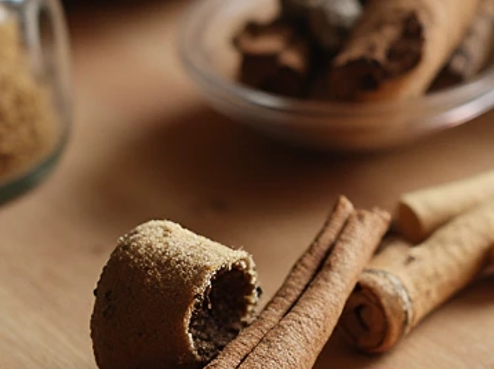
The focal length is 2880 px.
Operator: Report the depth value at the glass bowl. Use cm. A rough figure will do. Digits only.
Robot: 81
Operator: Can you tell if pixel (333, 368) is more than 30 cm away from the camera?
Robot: Yes.
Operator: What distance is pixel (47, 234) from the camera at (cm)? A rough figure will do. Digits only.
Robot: 79
